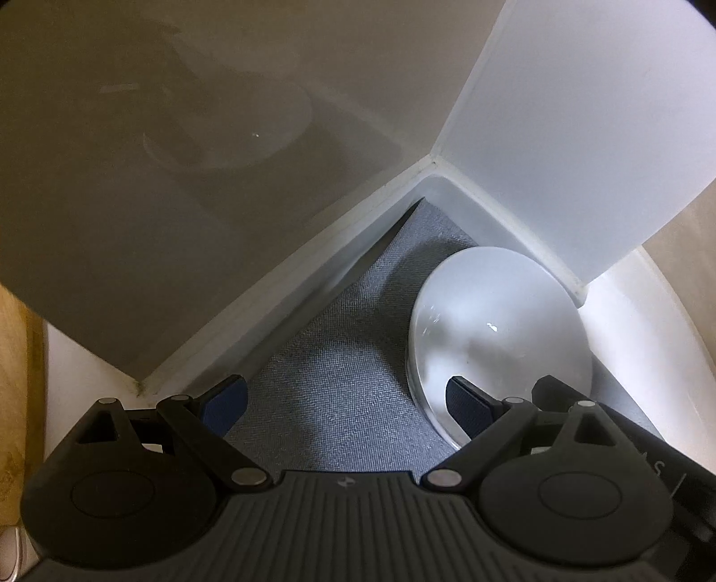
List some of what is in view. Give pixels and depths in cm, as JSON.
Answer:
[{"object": "bowl", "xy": [501, 331], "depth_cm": 18.8}, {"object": "grey mat", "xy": [340, 385], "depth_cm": 18.8}]

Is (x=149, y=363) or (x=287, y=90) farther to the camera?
(x=149, y=363)

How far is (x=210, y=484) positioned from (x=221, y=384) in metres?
0.067

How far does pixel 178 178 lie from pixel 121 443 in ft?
0.222

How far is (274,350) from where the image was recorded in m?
0.187

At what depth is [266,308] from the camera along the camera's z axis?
0.506 feet

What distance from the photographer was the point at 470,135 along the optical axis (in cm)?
20.2

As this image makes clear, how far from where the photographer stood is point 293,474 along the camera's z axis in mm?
61

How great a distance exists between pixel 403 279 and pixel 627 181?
0.166 meters

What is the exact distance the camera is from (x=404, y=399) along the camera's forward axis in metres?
0.191

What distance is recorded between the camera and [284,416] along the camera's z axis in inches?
6.79

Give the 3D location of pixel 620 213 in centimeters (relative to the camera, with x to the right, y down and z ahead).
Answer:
(17.3, -5.7, 16.3)

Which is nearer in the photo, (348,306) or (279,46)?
(279,46)

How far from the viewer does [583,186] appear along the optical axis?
0.564ft

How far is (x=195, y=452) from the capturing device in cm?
6.6

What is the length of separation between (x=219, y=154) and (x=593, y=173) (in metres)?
0.208

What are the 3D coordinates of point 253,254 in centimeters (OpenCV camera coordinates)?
(-4.3, -1.9, 13.5)

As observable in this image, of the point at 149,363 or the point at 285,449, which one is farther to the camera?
the point at 285,449
